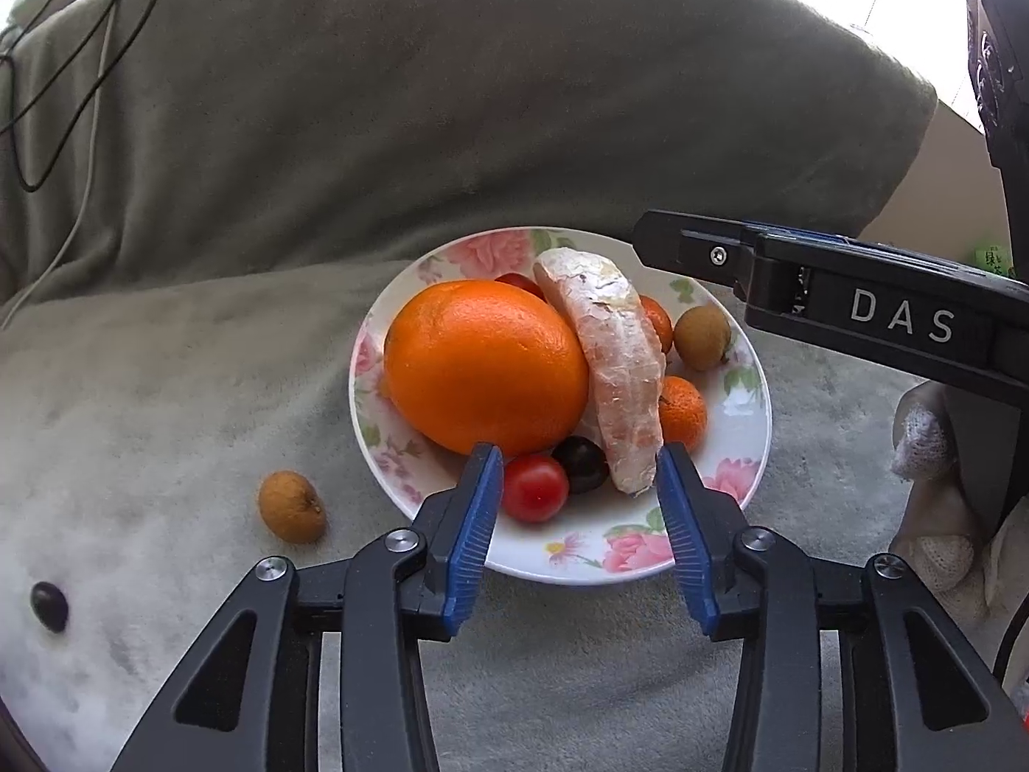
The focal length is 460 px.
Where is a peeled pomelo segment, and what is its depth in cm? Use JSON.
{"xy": [582, 284], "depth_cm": 16.6}
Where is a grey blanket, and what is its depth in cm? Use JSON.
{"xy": [329, 102], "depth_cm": 18.8}
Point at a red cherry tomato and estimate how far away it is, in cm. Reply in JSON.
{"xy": [534, 481], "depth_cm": 14.4}
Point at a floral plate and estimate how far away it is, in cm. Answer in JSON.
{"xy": [607, 537], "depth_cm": 14.7}
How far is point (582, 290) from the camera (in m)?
0.165
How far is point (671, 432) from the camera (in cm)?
16.9
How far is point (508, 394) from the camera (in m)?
0.142
